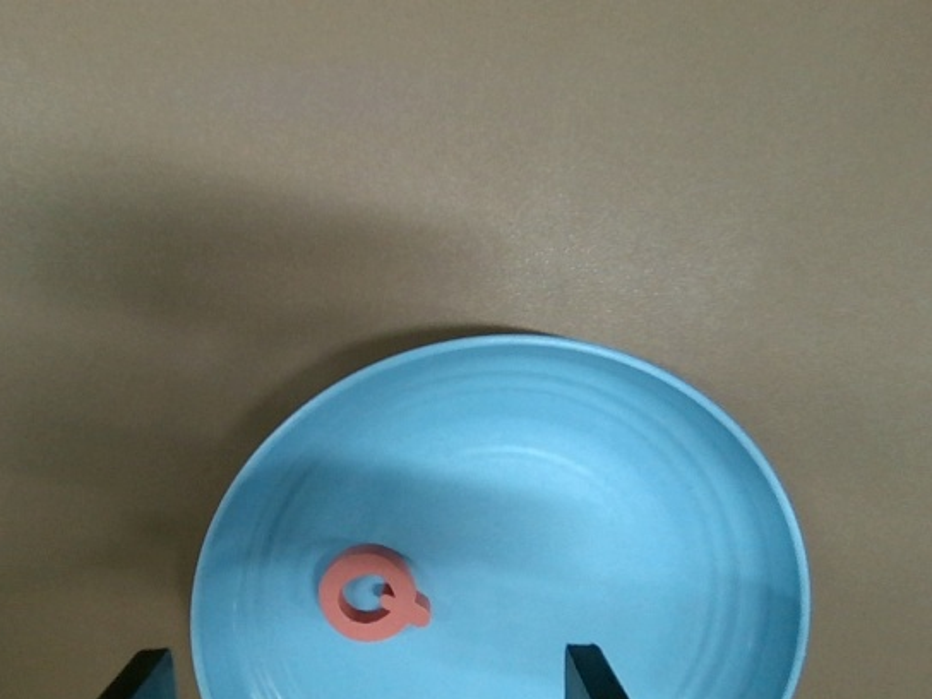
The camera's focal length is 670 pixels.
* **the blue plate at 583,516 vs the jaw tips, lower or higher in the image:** higher
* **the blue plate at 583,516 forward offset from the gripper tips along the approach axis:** 2.4 in
